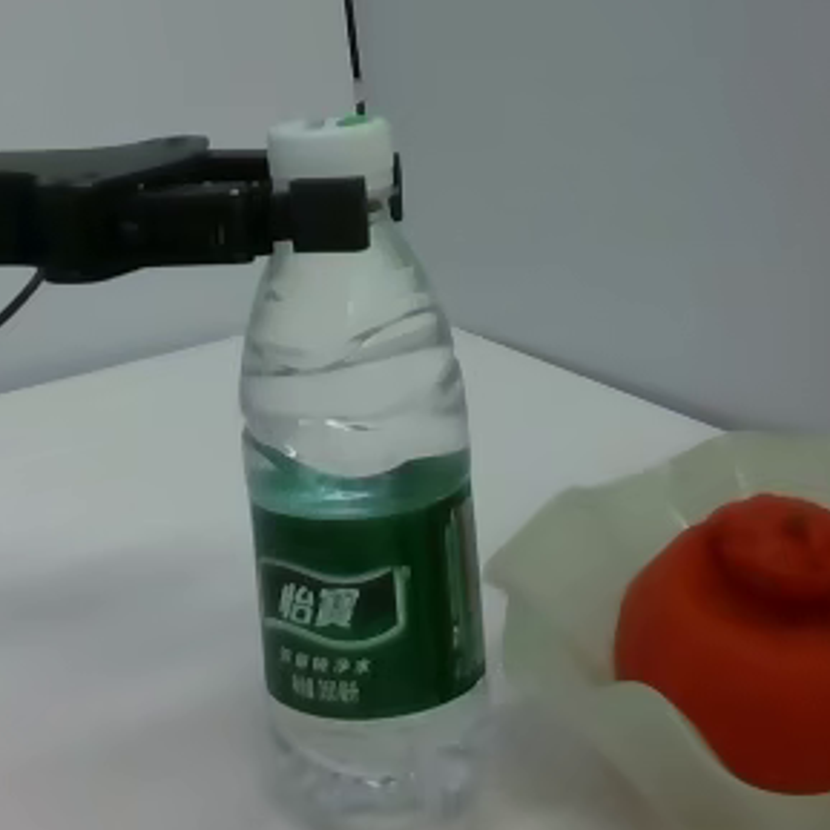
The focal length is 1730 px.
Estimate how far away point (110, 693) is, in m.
0.568
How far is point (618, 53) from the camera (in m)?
0.762
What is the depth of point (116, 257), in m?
0.432
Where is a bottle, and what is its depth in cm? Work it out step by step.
Pixel: (351, 386)
Opposite edges: (250, 497), (468, 479)
Span in pixels = √((468 − 250)² + (497 − 479)²) = 219 px
Real span ≈ 5.5 cm
Distance = focal length × real span ÷ span in pixels = 1730 × 5.5 ÷ 219 = 43.4 cm
